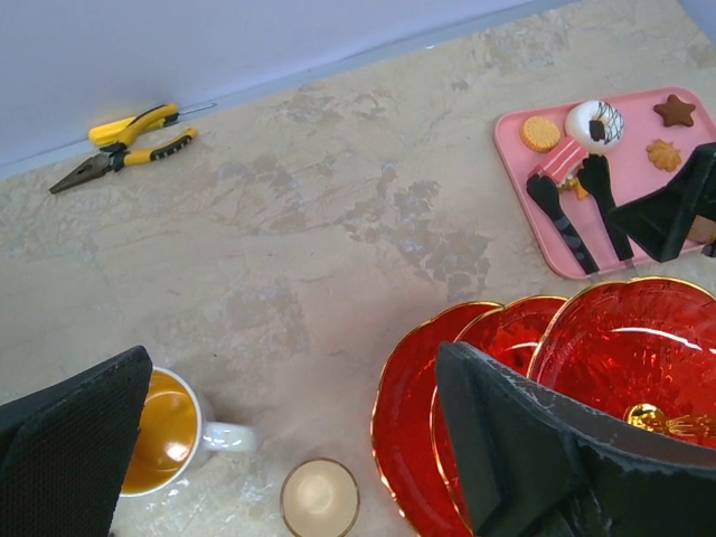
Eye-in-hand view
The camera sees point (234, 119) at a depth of 0.55 m.
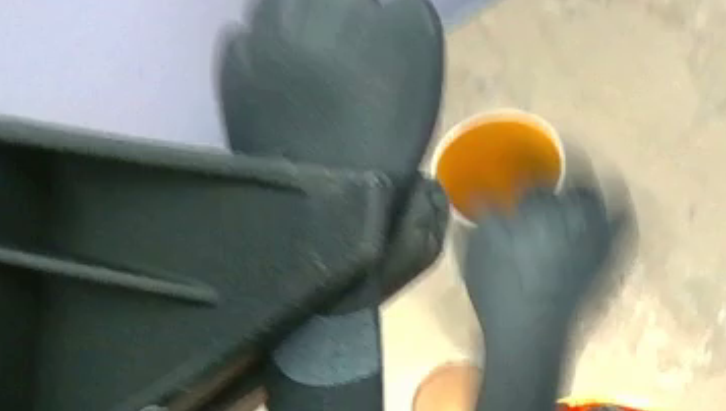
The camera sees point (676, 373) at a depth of 0.59 m.
